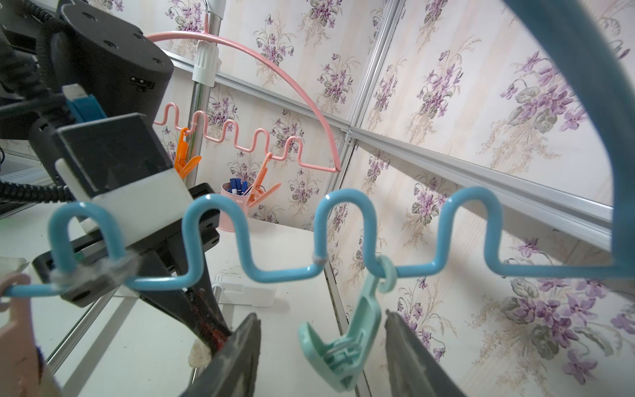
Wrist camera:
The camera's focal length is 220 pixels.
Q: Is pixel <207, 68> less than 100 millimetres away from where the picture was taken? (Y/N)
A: N.
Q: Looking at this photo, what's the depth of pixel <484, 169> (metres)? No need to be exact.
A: Close to 0.27 metres.
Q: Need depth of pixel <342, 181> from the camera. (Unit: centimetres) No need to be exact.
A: Estimated at 82 centimetres.
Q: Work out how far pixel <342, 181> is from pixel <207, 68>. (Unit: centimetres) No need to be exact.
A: 58 centimetres
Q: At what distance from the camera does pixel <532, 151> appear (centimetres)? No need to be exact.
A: That's 28 centimetres.
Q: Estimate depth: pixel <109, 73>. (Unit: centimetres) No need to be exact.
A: Pixel <109, 73> sits about 14 centimetres away.
